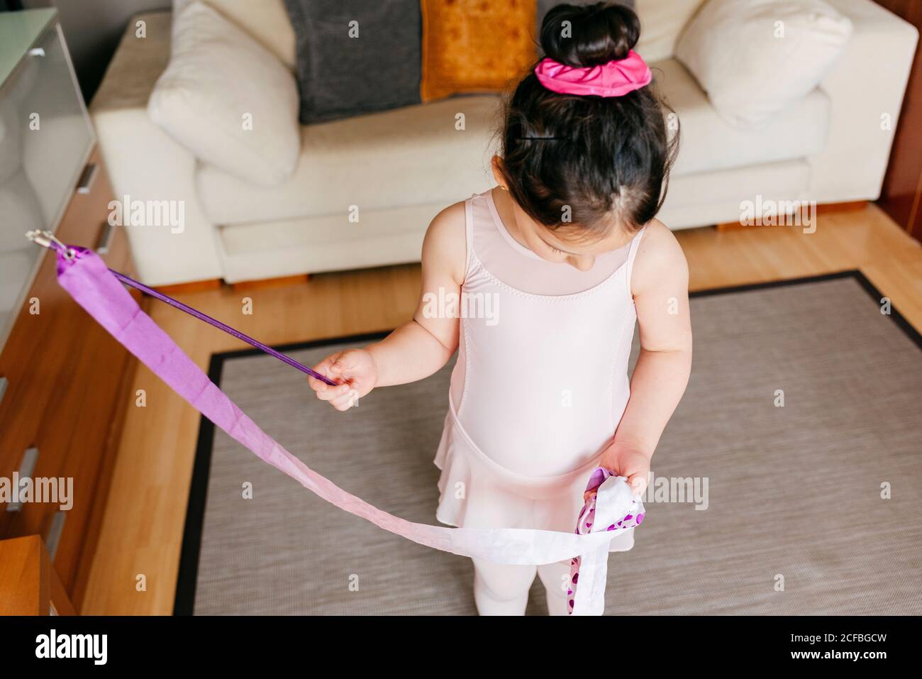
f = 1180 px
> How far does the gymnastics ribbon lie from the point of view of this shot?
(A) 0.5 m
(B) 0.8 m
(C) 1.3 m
(C) 1.3 m
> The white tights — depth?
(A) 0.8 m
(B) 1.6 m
(B) 1.6 m
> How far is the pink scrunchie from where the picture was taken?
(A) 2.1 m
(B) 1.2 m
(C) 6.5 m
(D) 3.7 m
(B) 1.2 m
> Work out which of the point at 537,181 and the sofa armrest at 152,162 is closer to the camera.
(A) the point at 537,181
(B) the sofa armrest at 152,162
(A) the point at 537,181
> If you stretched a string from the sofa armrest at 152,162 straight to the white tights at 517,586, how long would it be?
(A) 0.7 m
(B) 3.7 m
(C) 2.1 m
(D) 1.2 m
(D) 1.2 m
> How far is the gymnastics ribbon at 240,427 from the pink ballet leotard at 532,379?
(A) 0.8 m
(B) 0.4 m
(B) 0.4 m
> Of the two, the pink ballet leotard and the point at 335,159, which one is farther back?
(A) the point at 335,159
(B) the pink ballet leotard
(A) the point at 335,159
